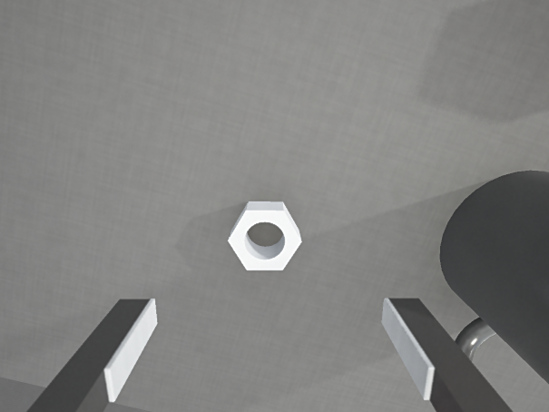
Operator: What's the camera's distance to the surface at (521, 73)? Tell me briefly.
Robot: The camera is 15.7 cm from the surface at (521, 73).
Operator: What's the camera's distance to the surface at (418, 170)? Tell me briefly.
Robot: The camera is 17.0 cm from the surface at (418, 170).
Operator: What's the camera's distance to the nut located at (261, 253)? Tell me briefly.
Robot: The camera is 17.1 cm from the nut located at (261, 253).
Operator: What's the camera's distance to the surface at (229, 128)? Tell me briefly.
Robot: The camera is 16.3 cm from the surface at (229, 128).
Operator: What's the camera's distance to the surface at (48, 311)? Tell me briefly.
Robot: The camera is 19.1 cm from the surface at (48, 311).
